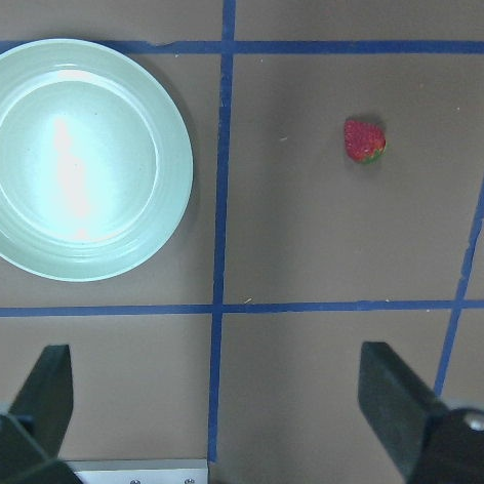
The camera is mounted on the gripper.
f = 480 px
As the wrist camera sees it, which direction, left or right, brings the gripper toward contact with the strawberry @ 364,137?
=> right
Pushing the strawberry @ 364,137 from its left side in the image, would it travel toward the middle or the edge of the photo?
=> the edge
